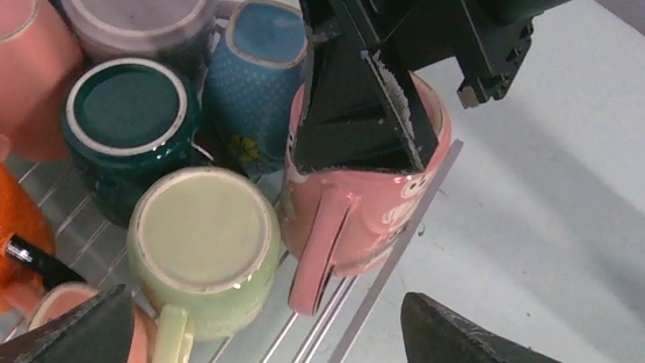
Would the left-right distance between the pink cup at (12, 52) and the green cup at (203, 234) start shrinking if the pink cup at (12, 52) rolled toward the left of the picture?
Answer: No
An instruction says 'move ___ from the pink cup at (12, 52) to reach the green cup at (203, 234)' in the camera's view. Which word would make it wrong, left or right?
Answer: Left
